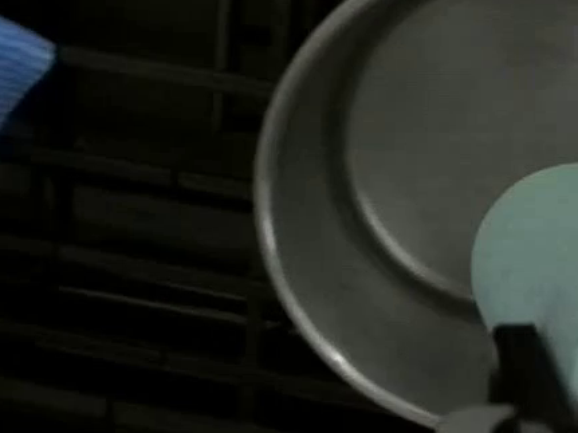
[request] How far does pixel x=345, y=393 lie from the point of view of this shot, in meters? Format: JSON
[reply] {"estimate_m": 0.513}
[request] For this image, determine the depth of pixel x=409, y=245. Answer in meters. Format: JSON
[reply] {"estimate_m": 0.460}
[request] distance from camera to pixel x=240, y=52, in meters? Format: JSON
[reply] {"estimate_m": 0.489}
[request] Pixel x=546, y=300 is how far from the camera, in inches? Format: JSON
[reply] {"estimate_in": 6.6}
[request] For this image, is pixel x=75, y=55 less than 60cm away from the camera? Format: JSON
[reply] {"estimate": true}
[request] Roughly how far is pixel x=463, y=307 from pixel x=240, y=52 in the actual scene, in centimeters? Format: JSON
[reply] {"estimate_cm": 16.5}
